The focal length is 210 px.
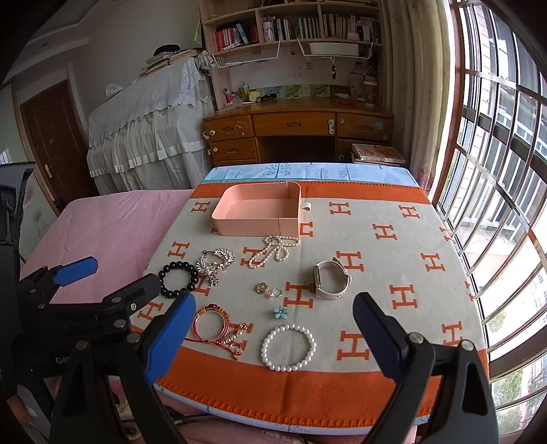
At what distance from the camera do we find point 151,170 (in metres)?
1.367

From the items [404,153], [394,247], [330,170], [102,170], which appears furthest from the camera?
[102,170]

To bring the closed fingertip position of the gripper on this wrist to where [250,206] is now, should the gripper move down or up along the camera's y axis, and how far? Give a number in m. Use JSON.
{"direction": "up", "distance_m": 0.105}

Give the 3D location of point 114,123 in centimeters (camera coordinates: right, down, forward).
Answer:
(-142.1, -100.1, 124.8)

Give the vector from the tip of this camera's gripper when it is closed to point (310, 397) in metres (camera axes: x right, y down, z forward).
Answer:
(0.045, 0.166, 0.071)

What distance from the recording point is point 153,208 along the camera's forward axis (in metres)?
0.787

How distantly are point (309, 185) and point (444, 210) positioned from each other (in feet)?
2.869

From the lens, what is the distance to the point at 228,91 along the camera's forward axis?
128.6 cm

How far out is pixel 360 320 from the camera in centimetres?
9.9

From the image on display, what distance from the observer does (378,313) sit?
8.5 centimetres

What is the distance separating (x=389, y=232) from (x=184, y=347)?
0.427 metres

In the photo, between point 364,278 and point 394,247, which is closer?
point 364,278

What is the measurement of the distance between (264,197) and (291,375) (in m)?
0.389

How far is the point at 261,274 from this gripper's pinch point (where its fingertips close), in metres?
0.224

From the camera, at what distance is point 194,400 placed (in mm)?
203

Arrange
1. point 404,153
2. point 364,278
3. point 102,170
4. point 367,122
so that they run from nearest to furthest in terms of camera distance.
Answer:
1. point 364,278
2. point 404,153
3. point 367,122
4. point 102,170

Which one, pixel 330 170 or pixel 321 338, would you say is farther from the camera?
pixel 330 170

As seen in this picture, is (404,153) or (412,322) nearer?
(412,322)

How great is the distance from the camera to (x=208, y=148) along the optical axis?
1416 millimetres

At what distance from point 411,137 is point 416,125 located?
182 millimetres

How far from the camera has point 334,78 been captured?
100.8cm

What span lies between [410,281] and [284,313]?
0.217 m

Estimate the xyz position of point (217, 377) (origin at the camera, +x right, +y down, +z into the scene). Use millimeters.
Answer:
(-78, 195, 230)

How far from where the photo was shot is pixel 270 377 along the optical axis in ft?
0.745

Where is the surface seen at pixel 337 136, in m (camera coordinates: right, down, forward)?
(0.364, -0.571, 1.076)

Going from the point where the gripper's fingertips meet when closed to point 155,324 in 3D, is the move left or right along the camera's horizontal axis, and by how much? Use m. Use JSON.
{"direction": "left", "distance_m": 0.054}

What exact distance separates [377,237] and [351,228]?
55mm
